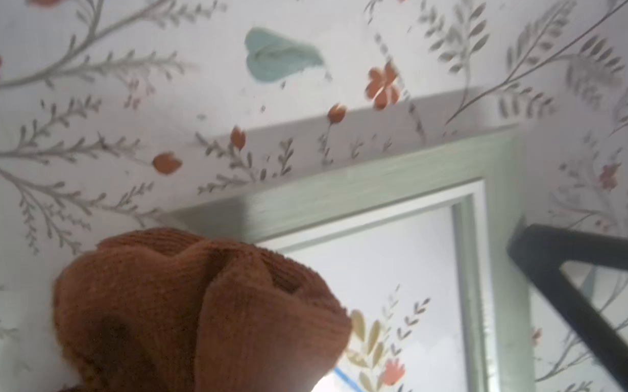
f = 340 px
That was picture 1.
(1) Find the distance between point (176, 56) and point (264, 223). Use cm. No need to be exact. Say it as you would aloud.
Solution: six centimetres
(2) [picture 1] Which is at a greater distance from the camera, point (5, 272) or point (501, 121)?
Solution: point (501, 121)
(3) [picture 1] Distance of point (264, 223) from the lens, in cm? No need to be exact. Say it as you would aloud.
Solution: twelve centimetres
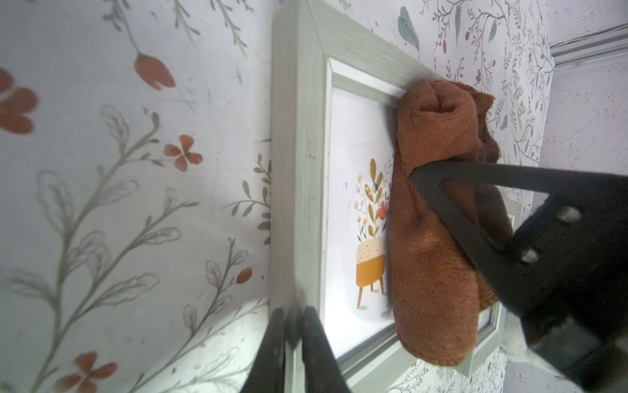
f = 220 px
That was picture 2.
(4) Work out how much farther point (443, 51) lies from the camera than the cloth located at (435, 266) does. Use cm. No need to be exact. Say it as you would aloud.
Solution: six centimetres
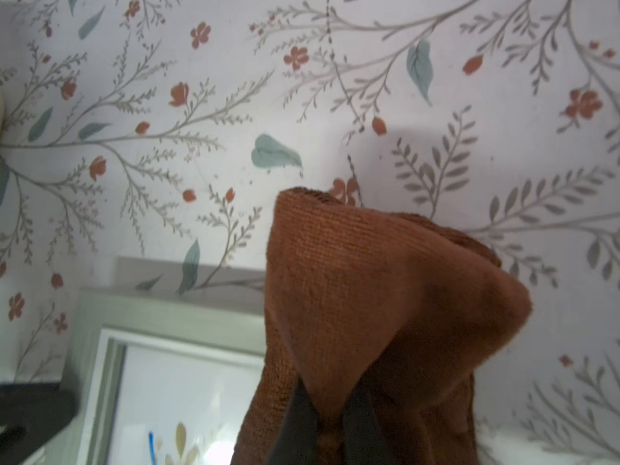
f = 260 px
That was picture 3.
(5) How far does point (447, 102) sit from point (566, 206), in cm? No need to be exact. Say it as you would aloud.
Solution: seven centimetres
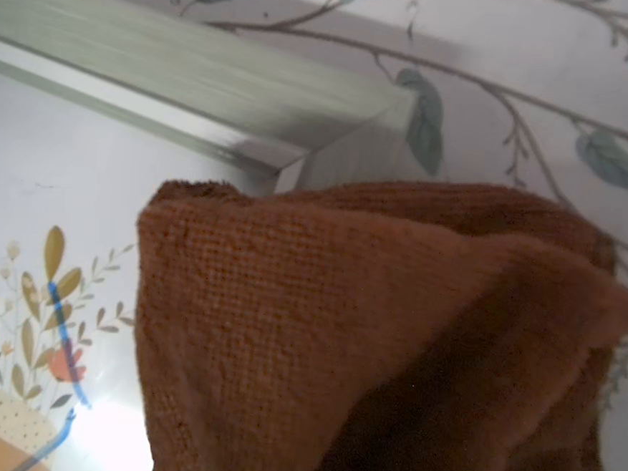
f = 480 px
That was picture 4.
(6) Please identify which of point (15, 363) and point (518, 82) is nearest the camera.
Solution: point (518, 82)
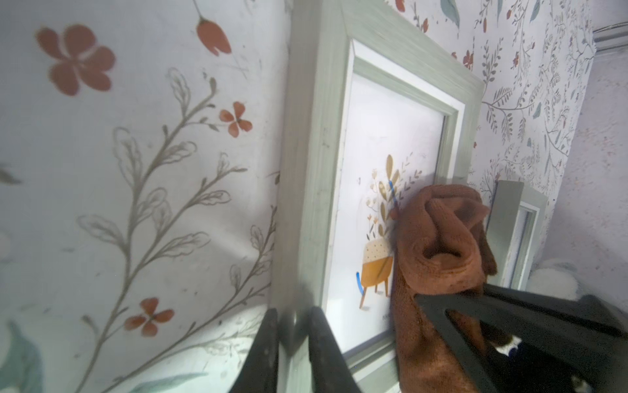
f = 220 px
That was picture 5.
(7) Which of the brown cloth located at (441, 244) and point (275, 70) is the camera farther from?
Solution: the brown cloth located at (441, 244)
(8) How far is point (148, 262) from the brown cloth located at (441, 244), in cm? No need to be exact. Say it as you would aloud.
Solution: fourteen centimetres
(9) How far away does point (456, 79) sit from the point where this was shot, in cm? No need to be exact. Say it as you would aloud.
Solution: fifteen centimetres
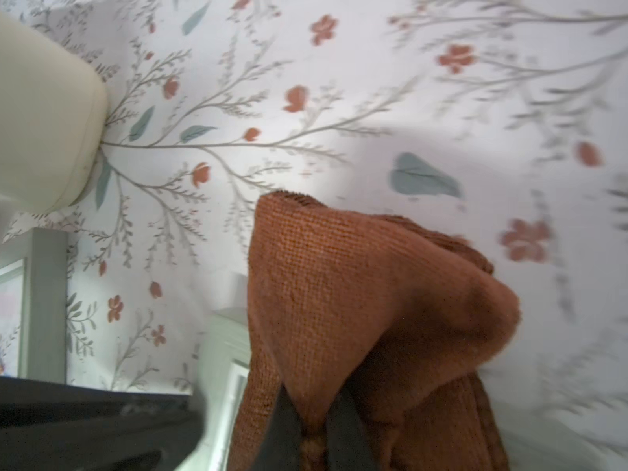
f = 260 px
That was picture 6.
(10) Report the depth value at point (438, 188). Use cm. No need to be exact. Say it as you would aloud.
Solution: twelve centimetres
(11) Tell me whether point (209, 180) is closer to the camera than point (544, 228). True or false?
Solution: false
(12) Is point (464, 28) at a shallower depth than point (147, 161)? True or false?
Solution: true
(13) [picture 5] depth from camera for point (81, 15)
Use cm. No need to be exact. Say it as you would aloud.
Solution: six centimetres
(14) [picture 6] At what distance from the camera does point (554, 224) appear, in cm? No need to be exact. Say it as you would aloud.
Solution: ten centimetres
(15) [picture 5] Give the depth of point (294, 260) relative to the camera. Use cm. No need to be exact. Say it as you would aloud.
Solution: nine centimetres
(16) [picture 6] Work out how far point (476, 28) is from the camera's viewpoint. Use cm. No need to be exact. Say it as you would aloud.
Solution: twelve centimetres
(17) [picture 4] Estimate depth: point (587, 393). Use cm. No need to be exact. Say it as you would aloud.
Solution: eleven centimetres
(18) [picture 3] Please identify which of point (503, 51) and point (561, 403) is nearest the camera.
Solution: point (561, 403)
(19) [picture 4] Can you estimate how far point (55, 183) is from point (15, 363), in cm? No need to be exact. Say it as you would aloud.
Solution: five centimetres
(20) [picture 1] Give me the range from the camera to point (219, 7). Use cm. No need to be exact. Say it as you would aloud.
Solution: eleven centimetres
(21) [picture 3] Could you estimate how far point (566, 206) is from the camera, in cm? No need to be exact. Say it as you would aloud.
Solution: ten centimetres
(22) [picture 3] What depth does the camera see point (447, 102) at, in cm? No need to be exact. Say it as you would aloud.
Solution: twelve centimetres
